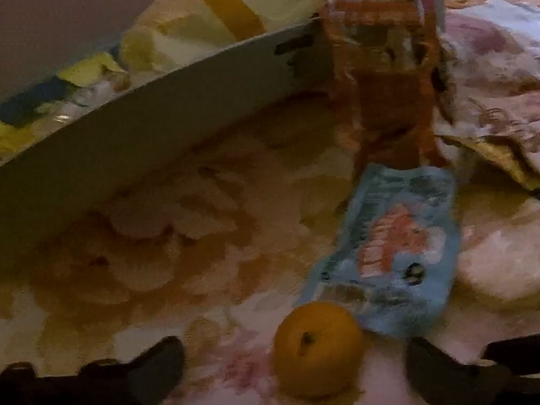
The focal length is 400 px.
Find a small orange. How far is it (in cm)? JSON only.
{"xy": [318, 349], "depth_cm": 13.8}
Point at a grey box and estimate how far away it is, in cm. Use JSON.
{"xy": [121, 157], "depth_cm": 13.4}
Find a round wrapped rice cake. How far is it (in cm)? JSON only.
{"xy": [512, 253], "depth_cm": 15.7}
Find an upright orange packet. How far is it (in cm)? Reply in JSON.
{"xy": [384, 61], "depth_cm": 18.5}
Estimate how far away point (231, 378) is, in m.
0.155
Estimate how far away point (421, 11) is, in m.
0.183
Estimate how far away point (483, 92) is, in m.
0.315
